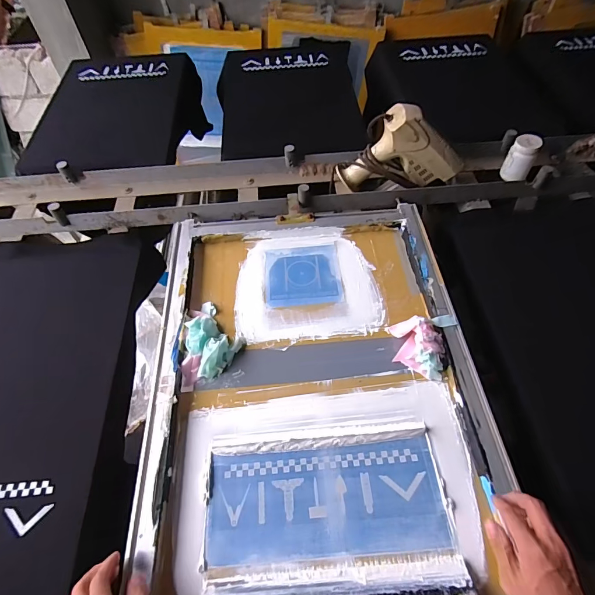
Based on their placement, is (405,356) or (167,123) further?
(167,123)

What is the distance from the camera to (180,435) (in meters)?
0.601

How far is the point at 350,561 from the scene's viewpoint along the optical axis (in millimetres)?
499

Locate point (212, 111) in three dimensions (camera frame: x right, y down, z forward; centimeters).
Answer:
(-44.6, -97.8, 196.6)

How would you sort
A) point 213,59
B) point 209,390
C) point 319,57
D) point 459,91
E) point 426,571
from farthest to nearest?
point 213,59
point 459,91
point 319,57
point 209,390
point 426,571

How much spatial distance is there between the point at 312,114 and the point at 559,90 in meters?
1.017

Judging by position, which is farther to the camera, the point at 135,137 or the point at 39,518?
the point at 135,137

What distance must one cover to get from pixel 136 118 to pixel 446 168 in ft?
3.130

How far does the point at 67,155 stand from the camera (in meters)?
1.105

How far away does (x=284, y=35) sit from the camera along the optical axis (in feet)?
6.359

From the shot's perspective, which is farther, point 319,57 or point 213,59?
point 213,59

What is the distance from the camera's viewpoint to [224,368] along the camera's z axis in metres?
0.659

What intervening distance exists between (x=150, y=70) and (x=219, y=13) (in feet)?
3.011

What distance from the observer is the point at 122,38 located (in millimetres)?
1952

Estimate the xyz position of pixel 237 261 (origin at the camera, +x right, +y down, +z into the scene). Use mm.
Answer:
(-130, -77, 808)

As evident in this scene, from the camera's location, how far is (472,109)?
67.24 inches

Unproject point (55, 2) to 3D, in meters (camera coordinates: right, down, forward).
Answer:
(-0.997, -1.215, 1.544)

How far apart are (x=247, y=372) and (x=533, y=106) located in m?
1.648

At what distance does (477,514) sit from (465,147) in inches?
53.10

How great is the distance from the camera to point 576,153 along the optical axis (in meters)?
1.012

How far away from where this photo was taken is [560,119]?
1.460 m

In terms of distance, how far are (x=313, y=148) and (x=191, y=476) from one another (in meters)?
1.052

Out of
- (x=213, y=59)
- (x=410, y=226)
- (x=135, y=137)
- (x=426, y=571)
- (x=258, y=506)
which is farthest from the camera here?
(x=213, y=59)
